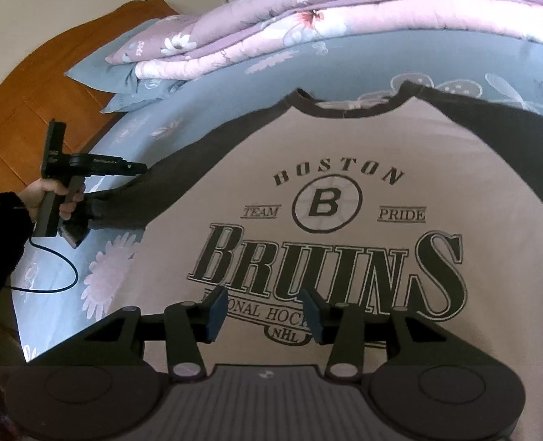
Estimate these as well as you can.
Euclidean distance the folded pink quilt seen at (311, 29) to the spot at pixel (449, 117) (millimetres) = 530
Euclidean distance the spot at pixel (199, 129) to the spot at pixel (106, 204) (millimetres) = 234
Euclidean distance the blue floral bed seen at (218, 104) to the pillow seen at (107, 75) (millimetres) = 806
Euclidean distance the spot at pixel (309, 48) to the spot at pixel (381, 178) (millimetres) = 533
